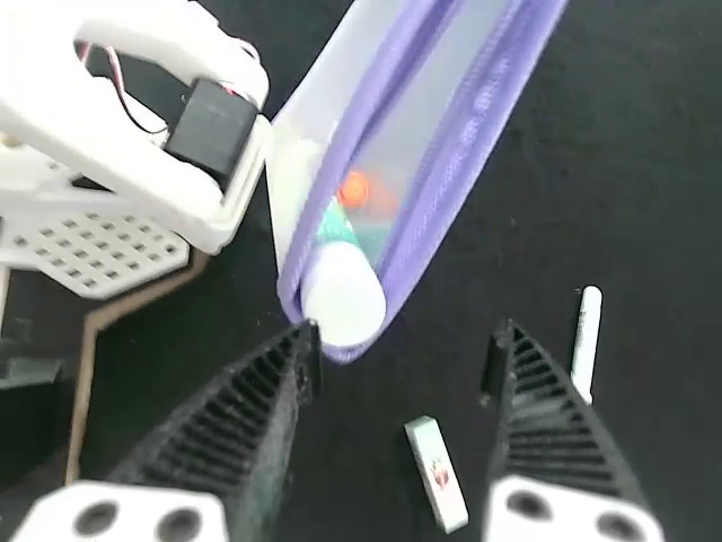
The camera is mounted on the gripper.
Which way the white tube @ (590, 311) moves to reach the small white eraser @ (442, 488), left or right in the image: left.
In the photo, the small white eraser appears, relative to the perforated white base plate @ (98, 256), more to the right.
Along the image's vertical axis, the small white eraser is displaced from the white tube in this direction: down.
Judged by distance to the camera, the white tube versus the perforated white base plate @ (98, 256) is farther.
